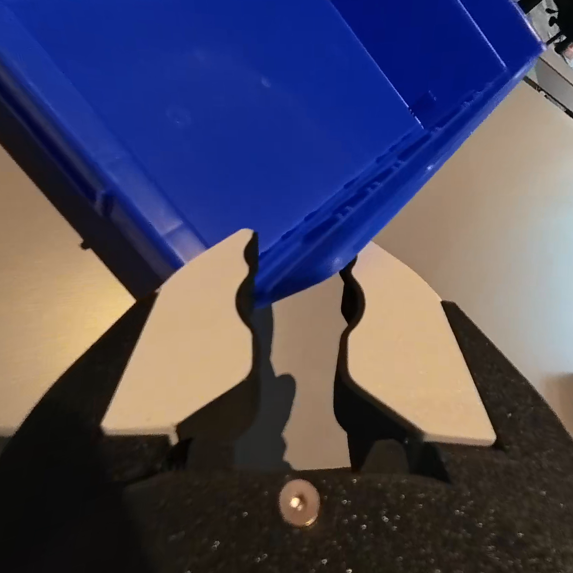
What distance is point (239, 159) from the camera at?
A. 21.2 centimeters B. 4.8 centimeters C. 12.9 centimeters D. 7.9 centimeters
A. 21.2 centimeters
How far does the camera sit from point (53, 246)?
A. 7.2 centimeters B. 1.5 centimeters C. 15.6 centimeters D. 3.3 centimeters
C. 15.6 centimeters
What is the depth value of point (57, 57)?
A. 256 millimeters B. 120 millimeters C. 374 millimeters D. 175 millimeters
D. 175 millimeters
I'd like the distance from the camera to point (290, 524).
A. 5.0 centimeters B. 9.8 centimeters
A. 5.0 centimeters
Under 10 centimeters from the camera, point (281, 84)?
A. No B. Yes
A. No
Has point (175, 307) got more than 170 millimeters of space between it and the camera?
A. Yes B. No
B. No
